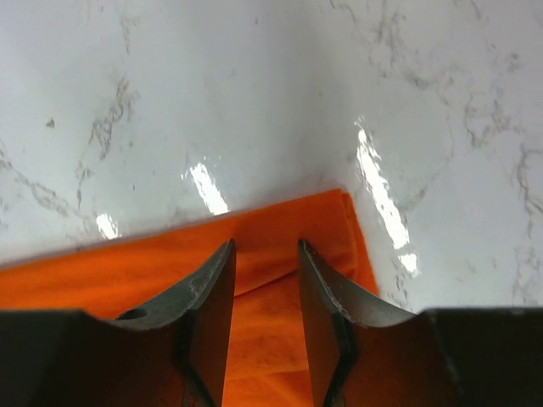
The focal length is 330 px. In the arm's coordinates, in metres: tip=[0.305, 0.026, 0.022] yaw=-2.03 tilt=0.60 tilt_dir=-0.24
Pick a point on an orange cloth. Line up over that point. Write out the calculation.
Orange cloth: at (104, 281)
Going straight down, the gripper lands at: (269, 241)
Error right in the image ≈ -0.088 m
Error up in the image ≈ -0.027 m
Image right, in the arm's axes = (cos(yaw), sin(yaw)) = (cos(-2.03), sin(-2.03)) = (-0.443, -0.896)
Image up, in the arm's axes = (-sin(yaw), cos(yaw)) = (0.896, -0.443)
Move = error right × image right + error up × image up = -0.088 × (-0.443, -0.896) + (-0.027) × (0.896, -0.443) = (0.015, 0.091) m
Target = tip + move = (0.305, 0.026) + (0.015, 0.091) = (0.320, 0.117) m
Distance to move = √(0.015² + 0.091²) = 0.092 m
Lined up before moving (within 0.02 m)? 0.092 ≥ 0.02, so no
